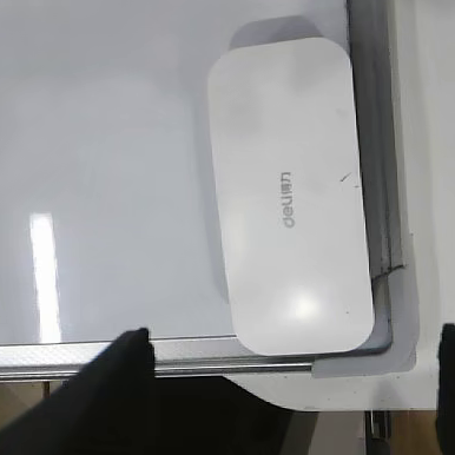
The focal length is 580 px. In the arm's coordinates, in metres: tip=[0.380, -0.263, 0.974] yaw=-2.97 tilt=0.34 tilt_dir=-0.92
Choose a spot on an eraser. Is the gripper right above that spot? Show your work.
Eraser: at (292, 196)
Where the gripper would land: (333, 270)
Error right in the image ≈ -0.016 m
Error up in the image ≈ 0.030 m
Image right, in the arm's axes = (cos(yaw), sin(yaw)) = (cos(-2.97), sin(-2.97)) = (-0.985, -0.171)
Image up, in the arm's axes = (-sin(yaw), cos(yaw)) = (0.171, -0.985)
Move = error right * image right + error up * image up = -0.016 * (-0.985, -0.171) + 0.030 * (0.171, -0.985) = (0.021, -0.027) m
New position = tip + move = (0.380, -0.263) + (0.021, -0.027) = (0.401, -0.290) m
Length of the move = sqrt(0.021^2 + (-0.027)^2) = 0.034 m
Lined up (within 0.02 m)? 0.034 >= 0.02, so no
